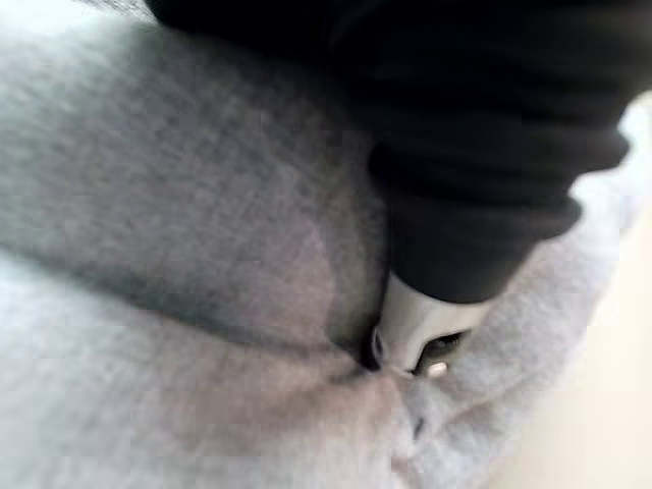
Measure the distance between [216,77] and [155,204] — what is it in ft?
0.094

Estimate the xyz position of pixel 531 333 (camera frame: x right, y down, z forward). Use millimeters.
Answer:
(56, 23, 89)

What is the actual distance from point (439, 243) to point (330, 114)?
37mm

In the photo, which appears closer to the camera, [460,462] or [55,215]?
[55,215]

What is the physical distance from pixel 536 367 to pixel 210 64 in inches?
4.43

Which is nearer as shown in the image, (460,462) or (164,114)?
(164,114)

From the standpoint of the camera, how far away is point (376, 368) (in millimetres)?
91

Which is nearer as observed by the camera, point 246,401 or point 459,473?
point 246,401

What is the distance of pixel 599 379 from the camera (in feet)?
0.371

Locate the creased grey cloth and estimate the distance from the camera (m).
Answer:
[153, 255], 0.066 m

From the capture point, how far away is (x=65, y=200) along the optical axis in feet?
0.197

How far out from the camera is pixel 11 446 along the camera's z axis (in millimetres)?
45

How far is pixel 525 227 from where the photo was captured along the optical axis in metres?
0.057

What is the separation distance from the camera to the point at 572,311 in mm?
88

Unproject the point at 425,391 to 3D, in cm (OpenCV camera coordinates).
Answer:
(2.7, 4.2, 9.3)

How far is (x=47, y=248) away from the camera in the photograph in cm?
6.1

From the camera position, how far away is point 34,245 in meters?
0.060
